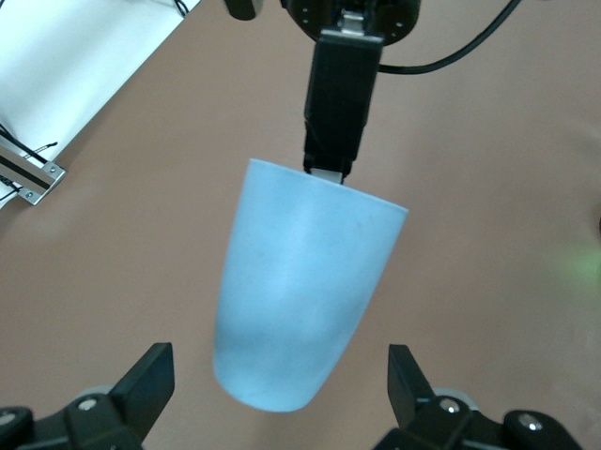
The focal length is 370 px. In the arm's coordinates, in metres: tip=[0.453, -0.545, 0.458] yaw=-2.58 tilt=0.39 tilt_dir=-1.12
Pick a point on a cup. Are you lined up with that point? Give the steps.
Cup: pixel (312, 239)
Where the gripper would land: (280, 365)
Offset right in the picture ≈ 0.014 m
Offset up in the picture ≈ 0.051 m
Picture right, in the arm's axes = (cos(yaw), sin(yaw)) = (cos(-2.58), sin(-2.58)) = (-0.846, -0.533)
Picture up, in the arm's axes = (-sin(yaw), cos(yaw)) = (0.533, -0.846)
Move = offset right × picture right + offset up × picture up = 0.014 × (-0.846, -0.533) + 0.051 × (0.533, -0.846) = (0.015, -0.051) m
Target = tip + move = (0.453, -0.545) + (0.015, -0.051) = (0.468, -0.596) m
Distance to move = √(0.015² + (-0.051)²) = 0.053 m
Lined up (within 0.02 m)? 0.053 ≥ 0.02, so no
